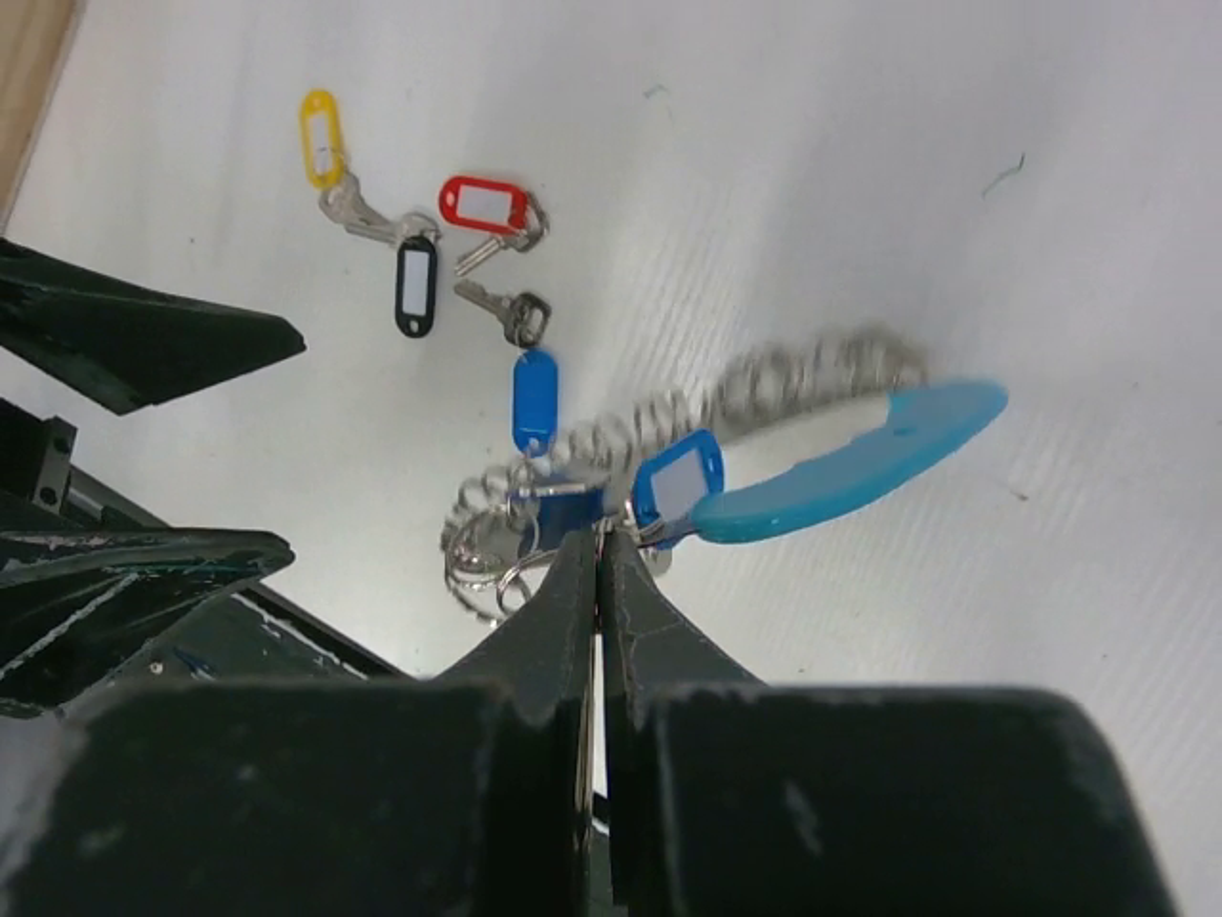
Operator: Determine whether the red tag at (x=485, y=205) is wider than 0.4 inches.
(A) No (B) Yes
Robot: B
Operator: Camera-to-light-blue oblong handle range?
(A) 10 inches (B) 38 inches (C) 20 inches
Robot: A
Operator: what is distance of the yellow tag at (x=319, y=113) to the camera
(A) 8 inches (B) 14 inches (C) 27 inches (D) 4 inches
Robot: B
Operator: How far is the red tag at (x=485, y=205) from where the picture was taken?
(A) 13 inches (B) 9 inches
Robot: A
